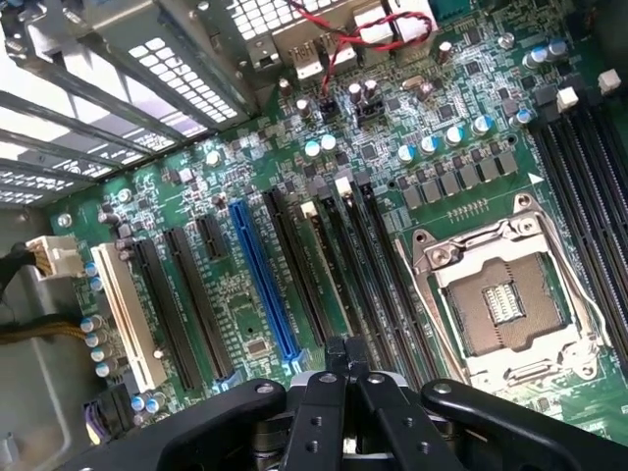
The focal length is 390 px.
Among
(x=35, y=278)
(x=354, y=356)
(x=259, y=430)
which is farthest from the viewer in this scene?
(x=35, y=278)

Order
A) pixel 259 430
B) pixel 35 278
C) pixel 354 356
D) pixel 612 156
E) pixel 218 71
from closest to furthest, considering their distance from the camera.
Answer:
1. pixel 259 430
2. pixel 354 356
3. pixel 218 71
4. pixel 612 156
5. pixel 35 278

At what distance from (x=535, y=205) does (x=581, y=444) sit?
149mm

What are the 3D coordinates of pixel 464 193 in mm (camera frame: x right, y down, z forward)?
(80, -24, 204)

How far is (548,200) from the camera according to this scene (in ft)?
0.653

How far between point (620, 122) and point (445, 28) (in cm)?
10.0

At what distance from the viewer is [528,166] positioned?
0.656 feet

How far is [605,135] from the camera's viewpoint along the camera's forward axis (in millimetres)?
191

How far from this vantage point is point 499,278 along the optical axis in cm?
20.0

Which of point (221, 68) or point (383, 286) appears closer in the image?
point (221, 68)

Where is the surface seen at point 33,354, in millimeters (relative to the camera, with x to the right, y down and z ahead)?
(-147, 60, 200)

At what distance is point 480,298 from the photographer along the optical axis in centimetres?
20.1

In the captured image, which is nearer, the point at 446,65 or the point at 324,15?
the point at 324,15

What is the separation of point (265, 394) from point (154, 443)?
1.17 inches

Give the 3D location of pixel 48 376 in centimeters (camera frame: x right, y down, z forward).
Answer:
(-14.1, 7.3, 20.4)

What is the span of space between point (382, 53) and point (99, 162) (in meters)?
0.159

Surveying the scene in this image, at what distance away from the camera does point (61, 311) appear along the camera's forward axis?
223 mm

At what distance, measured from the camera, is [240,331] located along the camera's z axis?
0.220 m

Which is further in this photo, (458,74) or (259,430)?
(458,74)

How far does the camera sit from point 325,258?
0.690 feet

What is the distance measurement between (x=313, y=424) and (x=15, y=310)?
188 millimetres

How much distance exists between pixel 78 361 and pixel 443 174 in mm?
230

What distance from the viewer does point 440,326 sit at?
0.670 ft
